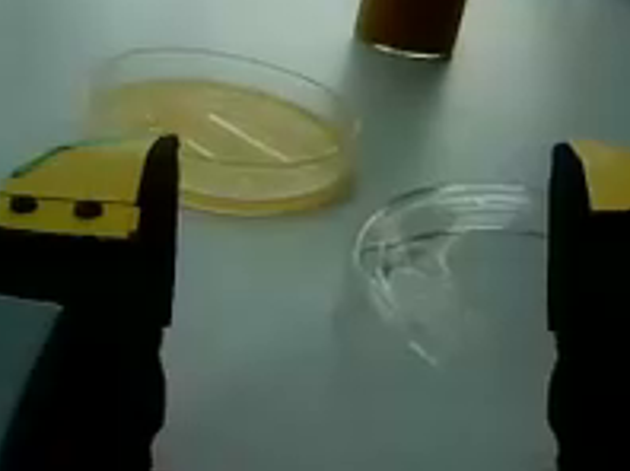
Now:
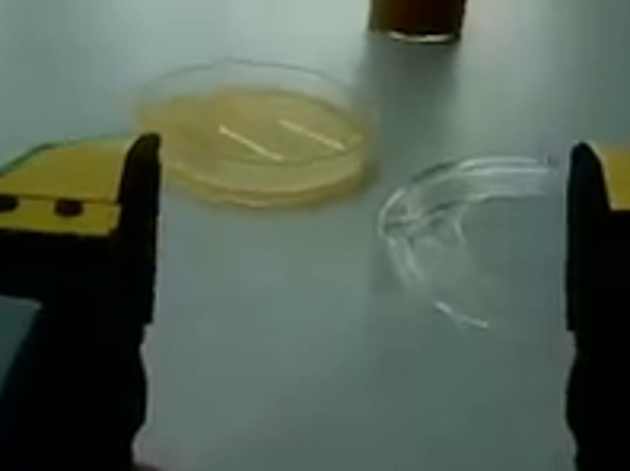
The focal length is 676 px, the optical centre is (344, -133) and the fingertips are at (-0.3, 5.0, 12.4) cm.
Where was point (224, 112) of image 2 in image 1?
[198, 106]
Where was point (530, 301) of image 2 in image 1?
[512, 343]
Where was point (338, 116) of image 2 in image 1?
[318, 124]
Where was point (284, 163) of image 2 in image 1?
[257, 169]
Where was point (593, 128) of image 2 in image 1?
[577, 138]
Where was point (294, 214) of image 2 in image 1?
[265, 224]
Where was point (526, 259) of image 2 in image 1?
[510, 296]
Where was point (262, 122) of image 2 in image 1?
[237, 121]
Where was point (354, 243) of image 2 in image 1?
[327, 260]
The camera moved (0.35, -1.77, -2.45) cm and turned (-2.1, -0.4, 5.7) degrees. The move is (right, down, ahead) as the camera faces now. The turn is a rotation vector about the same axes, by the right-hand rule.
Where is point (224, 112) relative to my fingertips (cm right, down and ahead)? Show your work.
Same point in image 1: (198, 106)
Lens distortion: too large to triangulate
Depth: about 29.9 cm
Right of the camera: about -5.6 cm
Down from the camera: about 11.5 cm
From the fingertips = (right, down, depth) - fingertips = (-5.6, 11.5, 29.9) - (-0.3, 5.0, 12.4) = (-5.3, 6.5, 17.5) cm
Between the fingers? no
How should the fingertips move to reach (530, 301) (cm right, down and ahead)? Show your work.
Same point in image 1: (512, 343)
Lens distortion: too large to triangulate
Depth: about 18.0 cm
Right of the camera: about 6.1 cm
Down from the camera: about 14.1 cm
From the fingertips = (right, down, depth) - fingertips = (6.1, 14.1, 18.0) - (-0.3, 5.0, 12.4) = (6.4, 9.1, 5.6) cm
Between the fingers? no
